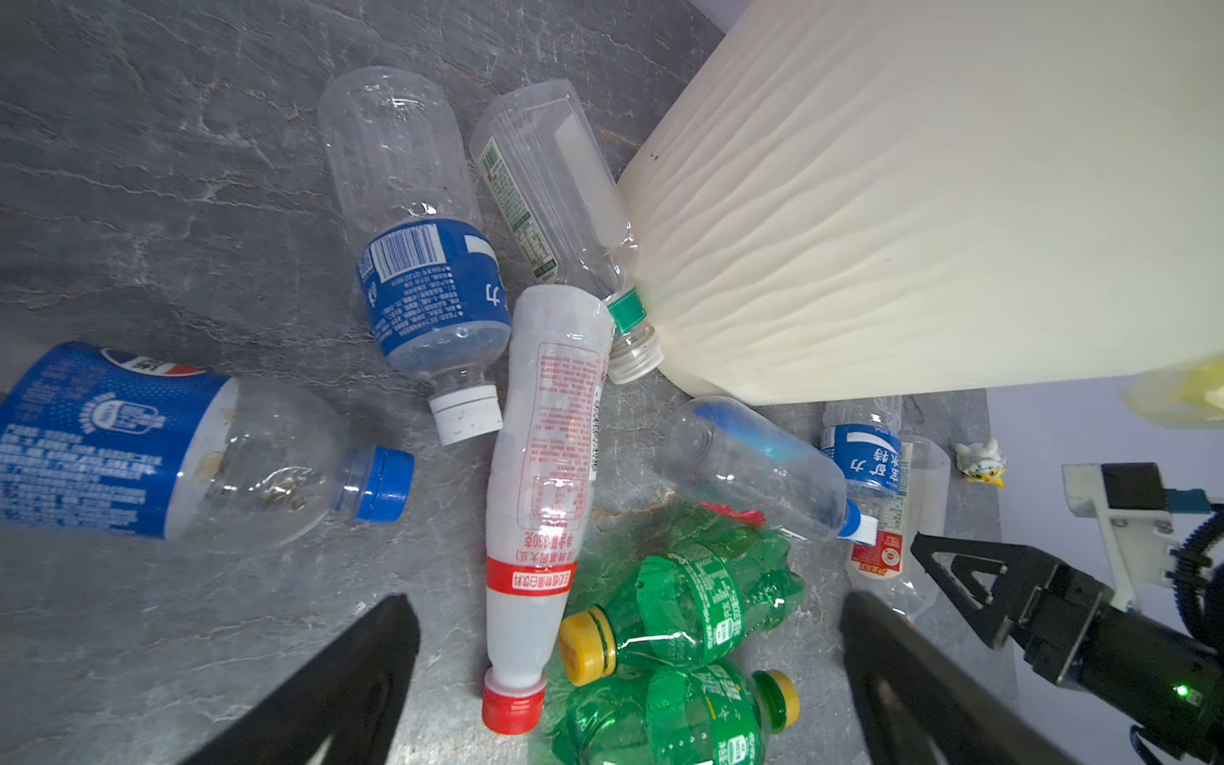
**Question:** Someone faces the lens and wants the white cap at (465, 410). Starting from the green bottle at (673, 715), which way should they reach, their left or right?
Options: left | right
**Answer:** right

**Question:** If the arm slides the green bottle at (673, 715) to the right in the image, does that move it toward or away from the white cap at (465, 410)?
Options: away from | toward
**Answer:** away from

